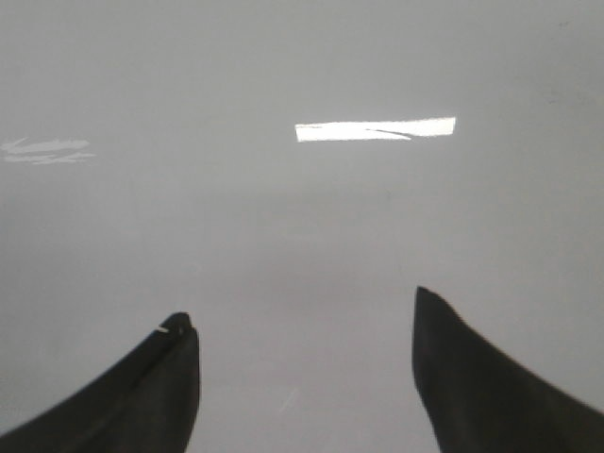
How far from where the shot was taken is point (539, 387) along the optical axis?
77mm

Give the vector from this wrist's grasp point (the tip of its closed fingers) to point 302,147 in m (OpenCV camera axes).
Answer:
(0.000, -0.088, 0.265)

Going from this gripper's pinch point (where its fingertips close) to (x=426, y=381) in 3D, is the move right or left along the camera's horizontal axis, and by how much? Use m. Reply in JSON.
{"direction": "right", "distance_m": 0.026}

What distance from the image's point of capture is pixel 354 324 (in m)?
0.40

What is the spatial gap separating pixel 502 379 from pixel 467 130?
1.055 ft

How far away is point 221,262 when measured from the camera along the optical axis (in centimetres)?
39.8

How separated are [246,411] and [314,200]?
0.20m

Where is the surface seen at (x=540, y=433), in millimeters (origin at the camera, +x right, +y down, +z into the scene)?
(33, 29, 63)

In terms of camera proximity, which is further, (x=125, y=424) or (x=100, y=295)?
(x=100, y=295)

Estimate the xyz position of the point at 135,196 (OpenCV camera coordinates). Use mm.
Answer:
(-140, -16, 399)

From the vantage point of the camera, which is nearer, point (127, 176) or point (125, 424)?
point (125, 424)

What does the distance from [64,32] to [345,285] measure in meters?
0.32

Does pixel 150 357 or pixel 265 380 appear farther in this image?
pixel 265 380

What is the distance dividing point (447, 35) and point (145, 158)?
0.864ft

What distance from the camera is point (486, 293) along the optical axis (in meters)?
0.38

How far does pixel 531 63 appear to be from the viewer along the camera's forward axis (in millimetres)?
361

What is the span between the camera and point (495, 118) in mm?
367

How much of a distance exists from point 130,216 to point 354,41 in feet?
0.78

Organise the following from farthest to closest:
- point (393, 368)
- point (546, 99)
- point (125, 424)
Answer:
point (393, 368)
point (546, 99)
point (125, 424)

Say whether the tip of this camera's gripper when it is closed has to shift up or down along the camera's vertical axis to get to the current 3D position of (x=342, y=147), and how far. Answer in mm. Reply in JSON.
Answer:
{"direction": "up", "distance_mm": 87}

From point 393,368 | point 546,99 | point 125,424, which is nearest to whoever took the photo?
point 125,424

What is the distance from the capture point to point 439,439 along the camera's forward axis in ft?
0.32

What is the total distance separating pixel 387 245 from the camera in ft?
1.26

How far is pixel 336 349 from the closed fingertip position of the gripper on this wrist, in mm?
296

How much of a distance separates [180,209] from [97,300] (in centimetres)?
11.2

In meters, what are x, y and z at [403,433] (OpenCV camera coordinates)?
(0.091, 0.189, 0.407)

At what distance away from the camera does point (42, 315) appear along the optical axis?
1.373 ft
